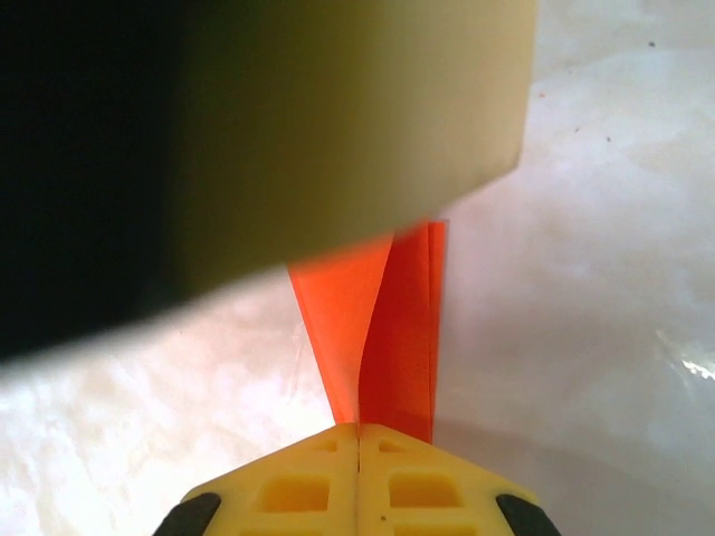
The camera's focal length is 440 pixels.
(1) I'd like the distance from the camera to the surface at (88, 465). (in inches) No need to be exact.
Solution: Approximately 6 inches.
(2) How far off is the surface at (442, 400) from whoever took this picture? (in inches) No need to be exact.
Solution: Approximately 4 inches.
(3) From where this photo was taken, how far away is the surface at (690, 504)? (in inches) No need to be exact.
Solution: Approximately 3 inches.
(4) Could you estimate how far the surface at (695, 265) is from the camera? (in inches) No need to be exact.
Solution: Approximately 3 inches.
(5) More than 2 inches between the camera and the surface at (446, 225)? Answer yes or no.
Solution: Yes.
